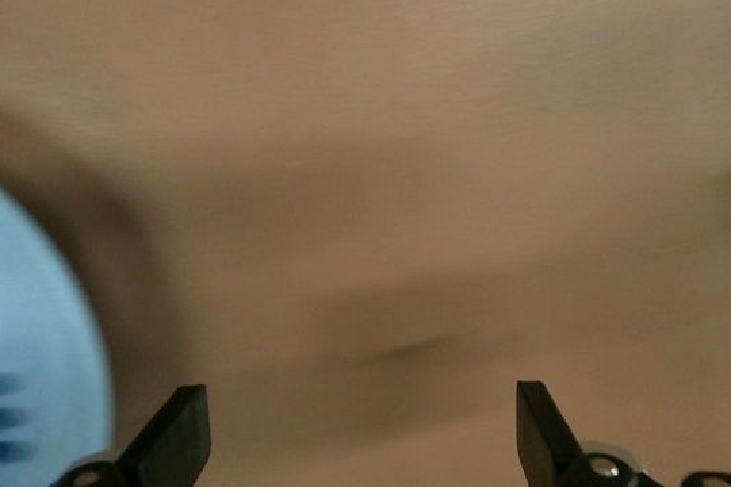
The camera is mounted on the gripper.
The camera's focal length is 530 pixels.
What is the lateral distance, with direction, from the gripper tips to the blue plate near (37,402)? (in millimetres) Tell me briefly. About 116 millimeters left, I think.
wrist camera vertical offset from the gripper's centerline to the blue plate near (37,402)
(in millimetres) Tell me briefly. Should be 13 millimeters down.
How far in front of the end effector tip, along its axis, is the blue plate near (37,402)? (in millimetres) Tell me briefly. Looks like 19 millimeters.
